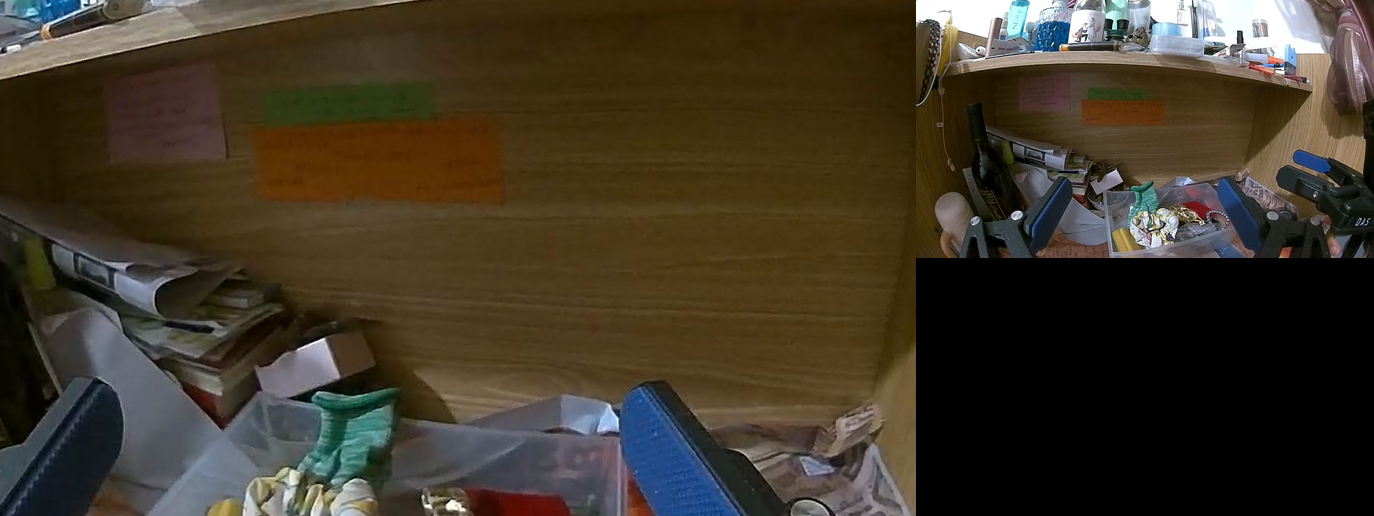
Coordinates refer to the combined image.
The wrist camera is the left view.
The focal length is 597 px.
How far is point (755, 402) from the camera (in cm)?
38.2
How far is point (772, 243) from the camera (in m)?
0.351
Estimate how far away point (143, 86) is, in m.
0.523
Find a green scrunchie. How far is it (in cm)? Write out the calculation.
Pixel: (351, 438)
Edge pixels: (319, 426), (392, 442)
Apparent size = √((392 − 319)² + (442 − 426)²) = 75 px
Actual size ≈ 4.7 cm
Depth = focal length × actual size / apparent size = 597 × 4.7 / 75 = 37.4 cm
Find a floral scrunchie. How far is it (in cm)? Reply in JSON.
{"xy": [309, 515], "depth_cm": 30.2}
